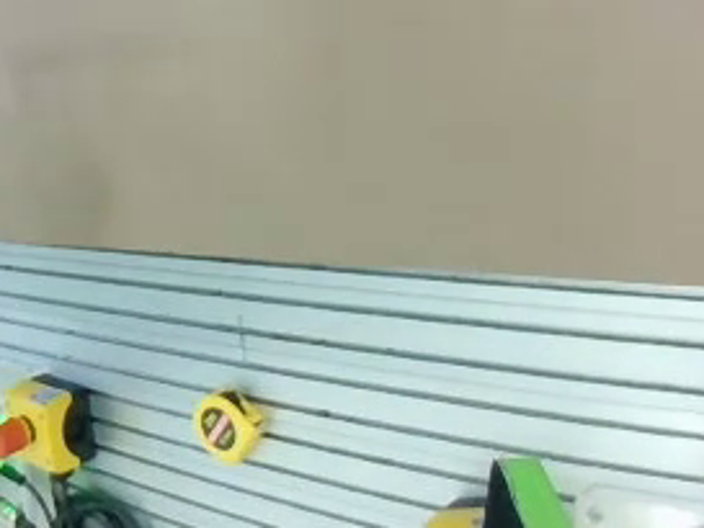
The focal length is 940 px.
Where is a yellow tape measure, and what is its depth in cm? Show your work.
Pixel: (225, 421)
Endpoints: (200, 402), (251, 446)
Apparent size = sqrt((251 - 200)^2 + (446 - 402)^2) = 67 px
Actual size: about 5.8 cm
Distance from the camera = focal length * actual size / apparent size = 940 * 5.8 / 67 = 81.4 cm
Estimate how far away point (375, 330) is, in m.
0.681
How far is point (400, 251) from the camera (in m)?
0.487
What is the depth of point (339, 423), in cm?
72.4
